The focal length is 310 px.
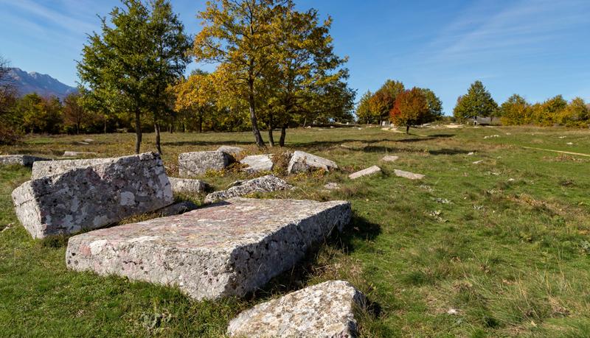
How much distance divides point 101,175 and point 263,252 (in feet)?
16.9

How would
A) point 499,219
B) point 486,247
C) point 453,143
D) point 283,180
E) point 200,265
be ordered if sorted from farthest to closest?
point 453,143 → point 283,180 → point 499,219 → point 486,247 → point 200,265

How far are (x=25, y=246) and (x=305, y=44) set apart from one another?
78.0 feet

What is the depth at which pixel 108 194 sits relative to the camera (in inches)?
308

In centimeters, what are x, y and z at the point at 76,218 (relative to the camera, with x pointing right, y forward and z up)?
(-517, 733, -117)

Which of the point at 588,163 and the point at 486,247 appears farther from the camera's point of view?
the point at 588,163

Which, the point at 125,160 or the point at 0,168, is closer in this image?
the point at 125,160

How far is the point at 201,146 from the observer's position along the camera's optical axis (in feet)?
109

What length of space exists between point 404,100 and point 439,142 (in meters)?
24.6

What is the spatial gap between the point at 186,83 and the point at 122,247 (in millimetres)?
22073

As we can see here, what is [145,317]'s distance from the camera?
4.46 meters

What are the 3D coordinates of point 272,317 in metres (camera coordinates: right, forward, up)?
(-0.32, 4.36, -2.08)

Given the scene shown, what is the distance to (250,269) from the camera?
16.7 feet

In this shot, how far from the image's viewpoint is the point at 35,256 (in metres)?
6.38

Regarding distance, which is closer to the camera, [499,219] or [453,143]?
[499,219]

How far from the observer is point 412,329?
4.19 meters

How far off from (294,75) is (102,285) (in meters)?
25.9

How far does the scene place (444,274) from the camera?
18.7ft

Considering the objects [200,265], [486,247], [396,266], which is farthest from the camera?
[486,247]

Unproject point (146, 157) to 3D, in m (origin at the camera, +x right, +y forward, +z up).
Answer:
(-4.15, 8.66, 0.33)

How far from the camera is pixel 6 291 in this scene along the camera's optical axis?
5035 millimetres

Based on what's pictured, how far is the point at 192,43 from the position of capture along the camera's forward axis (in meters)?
28.0

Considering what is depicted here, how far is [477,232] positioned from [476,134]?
55448mm
